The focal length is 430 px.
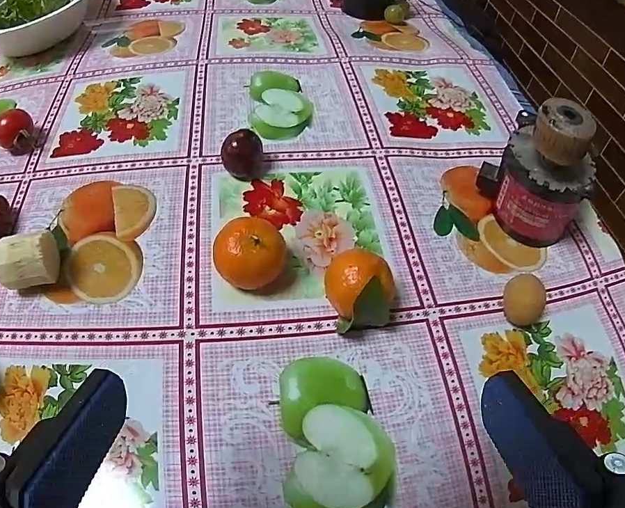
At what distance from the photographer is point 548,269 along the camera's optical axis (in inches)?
9.43

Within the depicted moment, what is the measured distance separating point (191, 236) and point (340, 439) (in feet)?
0.440

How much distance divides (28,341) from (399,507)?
0.194 meters

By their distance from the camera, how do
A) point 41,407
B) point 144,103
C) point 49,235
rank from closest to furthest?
point 41,407 → point 49,235 → point 144,103

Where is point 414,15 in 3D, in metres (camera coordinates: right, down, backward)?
(0.120, -0.277, -0.434)

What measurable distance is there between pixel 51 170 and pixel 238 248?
0.164 m

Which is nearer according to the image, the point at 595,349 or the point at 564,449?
the point at 564,449

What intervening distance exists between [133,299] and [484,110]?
0.979 feet

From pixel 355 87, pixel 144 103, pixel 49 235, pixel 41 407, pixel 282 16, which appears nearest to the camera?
pixel 41 407

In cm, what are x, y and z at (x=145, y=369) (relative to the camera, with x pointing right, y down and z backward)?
(-7.7, 5.4, -18.4)

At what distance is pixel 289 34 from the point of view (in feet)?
1.230

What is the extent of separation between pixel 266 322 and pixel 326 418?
0.183ft

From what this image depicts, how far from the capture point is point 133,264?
0.713 feet

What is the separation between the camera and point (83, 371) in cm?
17.8

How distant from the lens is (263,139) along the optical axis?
0.284 meters

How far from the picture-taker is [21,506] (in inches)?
2.11

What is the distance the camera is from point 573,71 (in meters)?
0.780

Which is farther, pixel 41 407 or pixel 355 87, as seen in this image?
pixel 355 87

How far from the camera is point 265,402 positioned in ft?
0.594

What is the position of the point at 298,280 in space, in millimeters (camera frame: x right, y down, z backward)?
(-7, 14, -223)

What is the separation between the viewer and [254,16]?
402 millimetres

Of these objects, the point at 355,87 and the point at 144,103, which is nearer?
the point at 144,103

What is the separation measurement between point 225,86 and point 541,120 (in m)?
0.233
